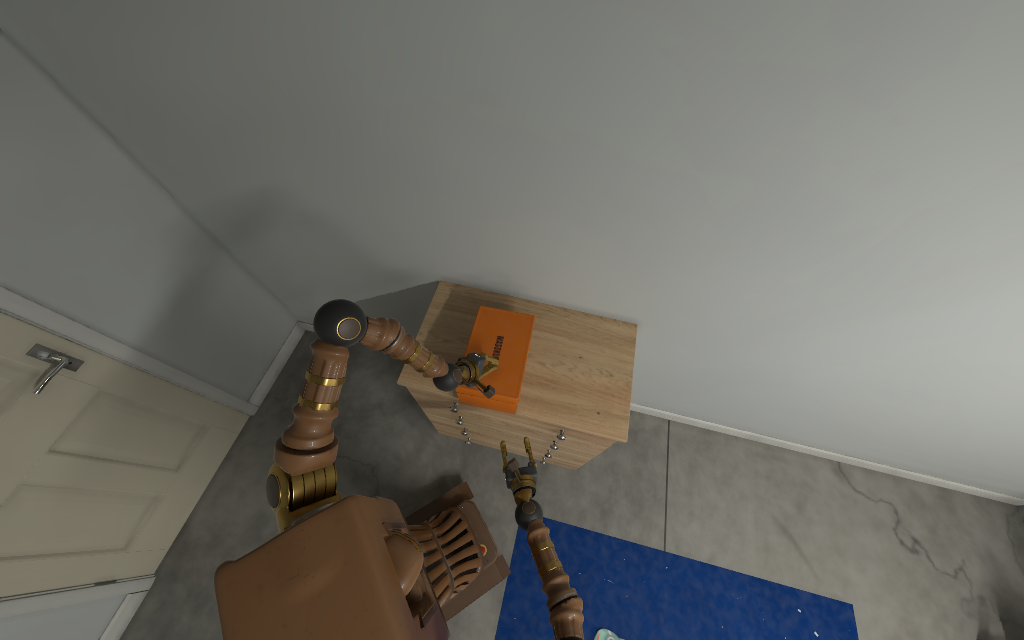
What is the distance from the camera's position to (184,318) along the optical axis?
159.0 cm

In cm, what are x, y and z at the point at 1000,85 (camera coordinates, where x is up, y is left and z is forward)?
(37.0, -77.1, 56.7)

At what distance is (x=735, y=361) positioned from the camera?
4.753ft

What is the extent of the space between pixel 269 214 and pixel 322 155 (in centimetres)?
49.9

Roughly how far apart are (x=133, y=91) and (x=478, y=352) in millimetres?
1226

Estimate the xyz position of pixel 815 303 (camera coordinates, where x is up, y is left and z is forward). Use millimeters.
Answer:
(49, -901, 1067)

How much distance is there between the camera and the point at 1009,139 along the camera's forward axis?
623 millimetres

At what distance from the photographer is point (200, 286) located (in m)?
1.628

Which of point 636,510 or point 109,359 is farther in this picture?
point 636,510

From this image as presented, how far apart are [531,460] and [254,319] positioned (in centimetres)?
179.0

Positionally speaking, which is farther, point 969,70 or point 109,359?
point 109,359

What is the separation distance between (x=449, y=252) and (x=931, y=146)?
1.183m

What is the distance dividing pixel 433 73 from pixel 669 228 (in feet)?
2.238

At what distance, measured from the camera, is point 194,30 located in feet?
2.676

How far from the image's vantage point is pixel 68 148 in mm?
1115

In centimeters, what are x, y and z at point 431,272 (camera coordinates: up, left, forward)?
(19.0, 32.2, 143.7)

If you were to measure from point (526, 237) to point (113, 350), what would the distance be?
1593 mm

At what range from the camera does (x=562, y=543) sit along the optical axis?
1.832m

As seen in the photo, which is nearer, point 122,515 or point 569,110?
point 569,110

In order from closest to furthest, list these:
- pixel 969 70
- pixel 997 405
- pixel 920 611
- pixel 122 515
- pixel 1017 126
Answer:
pixel 969 70 < pixel 1017 126 < pixel 997 405 < pixel 122 515 < pixel 920 611

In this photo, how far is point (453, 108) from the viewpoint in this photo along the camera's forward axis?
0.823 meters

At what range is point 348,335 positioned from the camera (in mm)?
663

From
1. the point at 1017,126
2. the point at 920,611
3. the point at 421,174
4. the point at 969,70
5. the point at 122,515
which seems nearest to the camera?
the point at 969,70
